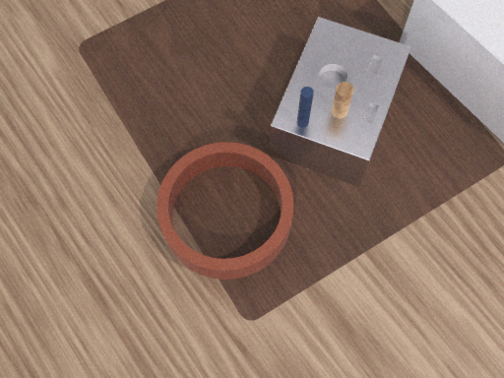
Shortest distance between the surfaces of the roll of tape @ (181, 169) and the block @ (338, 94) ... 0.4in
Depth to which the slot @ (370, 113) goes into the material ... 0.2in
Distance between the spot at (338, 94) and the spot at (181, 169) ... 4.6in
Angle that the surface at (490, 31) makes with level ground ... 0 degrees
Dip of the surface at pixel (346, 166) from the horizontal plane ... 90 degrees
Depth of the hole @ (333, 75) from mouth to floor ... 0.3in
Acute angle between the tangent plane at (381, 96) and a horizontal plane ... 0 degrees
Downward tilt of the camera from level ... 68 degrees
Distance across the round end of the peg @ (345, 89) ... 0.4in
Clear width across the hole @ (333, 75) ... 0.8in
